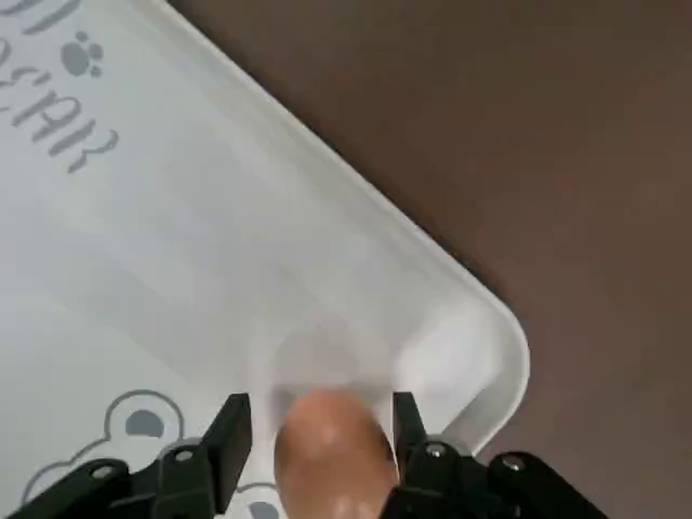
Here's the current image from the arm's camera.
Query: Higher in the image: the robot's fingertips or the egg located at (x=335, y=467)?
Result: The robot's fingertips.
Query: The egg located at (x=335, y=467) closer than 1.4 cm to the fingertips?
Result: Nope.
